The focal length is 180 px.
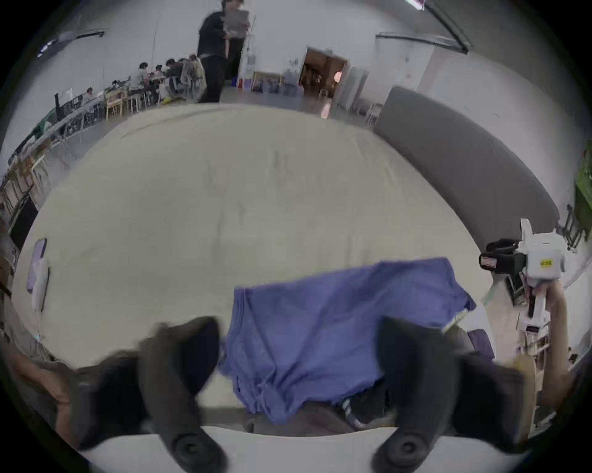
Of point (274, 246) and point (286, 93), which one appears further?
point (286, 93)

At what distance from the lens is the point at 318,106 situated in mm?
4479

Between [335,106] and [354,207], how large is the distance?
6926mm

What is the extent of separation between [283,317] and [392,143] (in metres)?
1.411

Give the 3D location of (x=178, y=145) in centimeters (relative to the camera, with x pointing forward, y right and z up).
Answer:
(47.9, -41.7, 32.7)

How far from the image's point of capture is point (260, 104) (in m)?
3.210

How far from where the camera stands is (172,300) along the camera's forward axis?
216 mm

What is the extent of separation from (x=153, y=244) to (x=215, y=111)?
939 mm

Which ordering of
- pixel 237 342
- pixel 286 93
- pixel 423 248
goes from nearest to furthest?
pixel 237 342 → pixel 423 248 → pixel 286 93

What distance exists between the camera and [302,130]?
78.9cm

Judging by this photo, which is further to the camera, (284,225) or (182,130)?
(182,130)

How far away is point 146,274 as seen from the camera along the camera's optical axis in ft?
0.733

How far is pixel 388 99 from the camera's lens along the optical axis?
3.302 ft

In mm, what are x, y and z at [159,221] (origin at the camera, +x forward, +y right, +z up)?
(290, -281, 31)

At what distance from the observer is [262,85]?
4.151 metres

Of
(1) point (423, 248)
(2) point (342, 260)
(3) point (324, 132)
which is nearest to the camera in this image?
(2) point (342, 260)

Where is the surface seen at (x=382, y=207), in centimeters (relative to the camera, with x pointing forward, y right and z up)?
(50.5, 27.1, 9.2)

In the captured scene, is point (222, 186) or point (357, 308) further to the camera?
point (222, 186)

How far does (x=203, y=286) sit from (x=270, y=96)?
585.7 cm

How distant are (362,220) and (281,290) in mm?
288

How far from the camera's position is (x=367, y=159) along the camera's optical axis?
2.444 ft

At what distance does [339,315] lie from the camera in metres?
0.259

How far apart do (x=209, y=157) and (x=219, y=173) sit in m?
0.102
